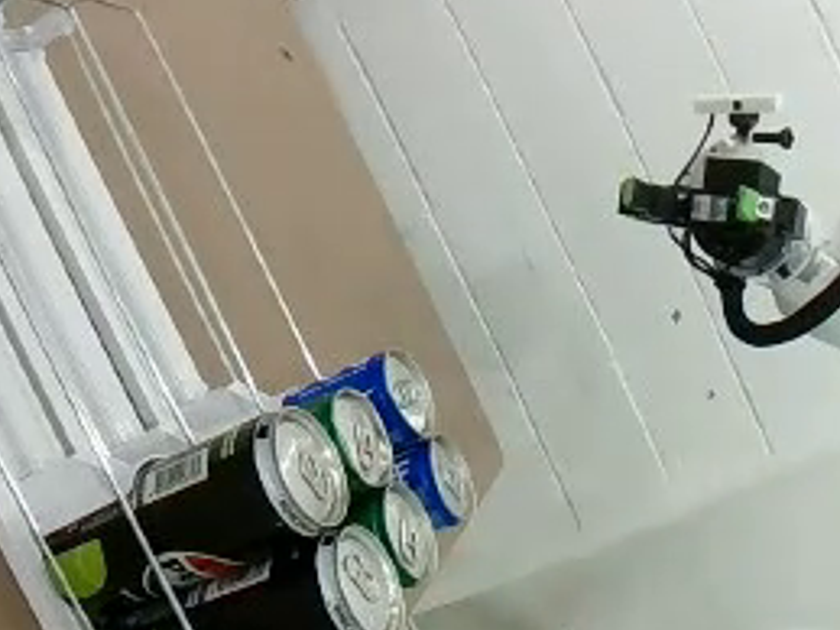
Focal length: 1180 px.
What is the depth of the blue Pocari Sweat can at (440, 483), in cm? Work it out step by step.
Real span ≈ 4.7 cm
Endpoints: (422, 447), (459, 522)
Apparent span = sqrt((459 - 422)^2 + (522 - 447)^2) = 84 px
Distance from the camera = focal length * real span / apparent span = 1180 * 4.7 / 84 = 66.0 cm
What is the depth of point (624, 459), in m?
2.11
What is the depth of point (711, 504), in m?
2.08
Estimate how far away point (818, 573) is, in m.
2.04
